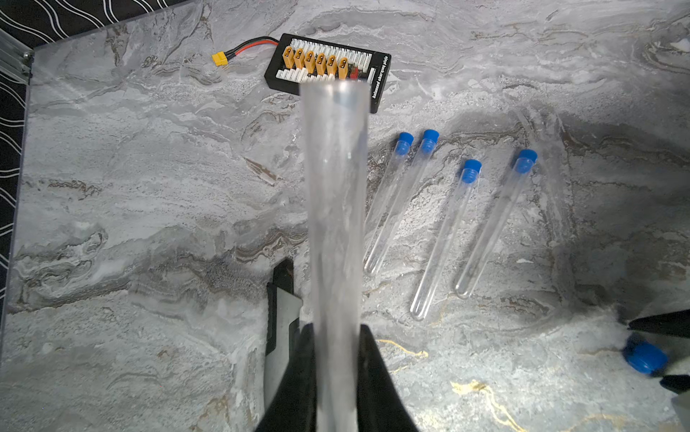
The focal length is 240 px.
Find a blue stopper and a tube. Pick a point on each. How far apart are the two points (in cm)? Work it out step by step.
Blue stopper: at (473, 165), depth ≈ 24.9 cm
Tube: at (468, 279), depth ≈ 22.9 cm
Difference across the image ≈ 10.5 cm
Depth difference = 24.9 − 22.9 = 2.0 cm
Straight-line distance = √(difference across the image² + depth difference²) = √(10.5² + 2.0²) = 10.7 cm
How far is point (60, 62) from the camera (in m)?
0.35
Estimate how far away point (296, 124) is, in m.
0.29
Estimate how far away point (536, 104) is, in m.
0.28
